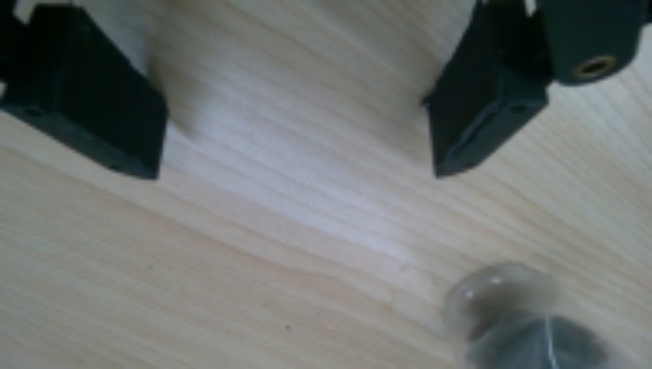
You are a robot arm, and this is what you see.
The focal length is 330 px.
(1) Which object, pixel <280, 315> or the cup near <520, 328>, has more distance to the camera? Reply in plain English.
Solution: When pixel <280, 315> and the cup near <520, 328> are compared by camera distance, the farther is pixel <280, 315>.
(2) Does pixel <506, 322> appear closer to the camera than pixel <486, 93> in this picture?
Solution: no
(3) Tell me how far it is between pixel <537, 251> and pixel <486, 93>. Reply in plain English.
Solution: In the real scene, pixel <537, 251> and pixel <486, 93> are separated by 96 millimeters, point to point.
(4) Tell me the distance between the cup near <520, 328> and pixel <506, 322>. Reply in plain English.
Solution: Measured in 3D, the distance from the cup near <520, 328> to pixel <506, 322> is 5 millimeters.
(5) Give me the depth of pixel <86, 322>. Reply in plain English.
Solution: Pixel <86, 322> sits 148 millimeters from the camera.
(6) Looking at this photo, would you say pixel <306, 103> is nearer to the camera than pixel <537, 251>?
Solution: yes
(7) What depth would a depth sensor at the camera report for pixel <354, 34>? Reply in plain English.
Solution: From the lens, pixel <354, 34> is about 92 millimeters away.
